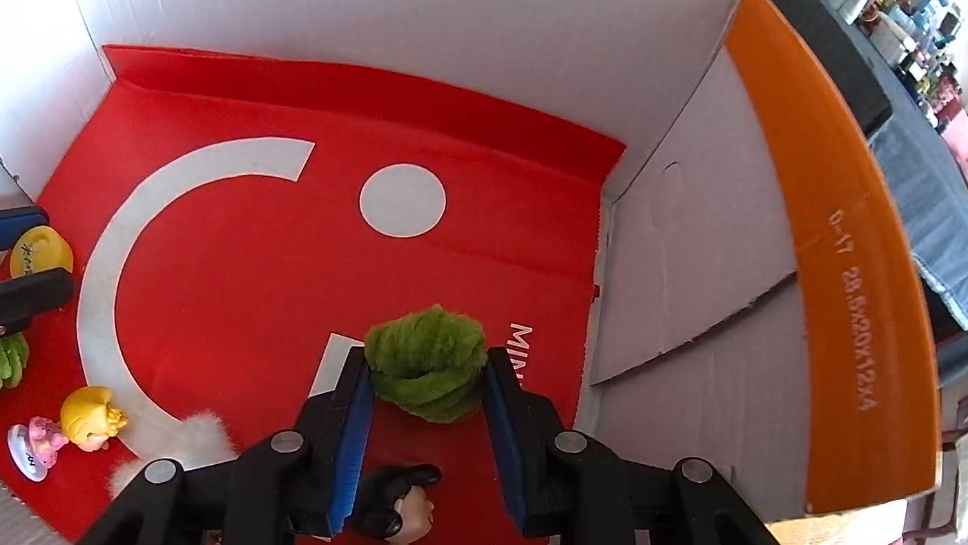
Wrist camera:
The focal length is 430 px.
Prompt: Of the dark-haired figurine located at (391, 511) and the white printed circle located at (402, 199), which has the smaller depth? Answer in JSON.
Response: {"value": "dark-haired figurine"}

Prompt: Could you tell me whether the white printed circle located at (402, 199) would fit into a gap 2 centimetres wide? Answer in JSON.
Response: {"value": false}

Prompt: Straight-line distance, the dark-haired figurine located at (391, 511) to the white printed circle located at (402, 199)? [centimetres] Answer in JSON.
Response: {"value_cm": 10.8}

